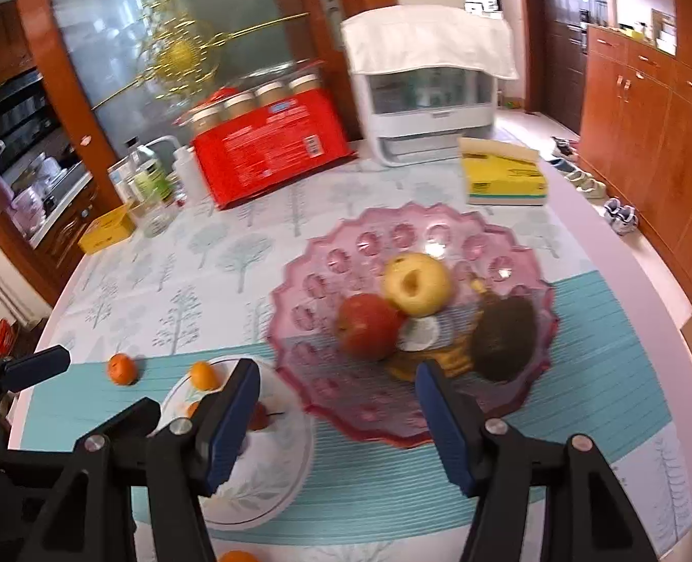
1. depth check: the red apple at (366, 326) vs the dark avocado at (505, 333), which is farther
The red apple
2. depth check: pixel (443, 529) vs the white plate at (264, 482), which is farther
The white plate at (264, 482)
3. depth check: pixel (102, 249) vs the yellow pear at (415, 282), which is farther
Pixel (102, 249)
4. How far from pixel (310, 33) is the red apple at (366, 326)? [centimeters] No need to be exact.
Roughly 63cm
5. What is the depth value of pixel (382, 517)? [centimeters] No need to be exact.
Roughly 21cm
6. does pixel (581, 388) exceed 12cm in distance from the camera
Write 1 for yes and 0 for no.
1
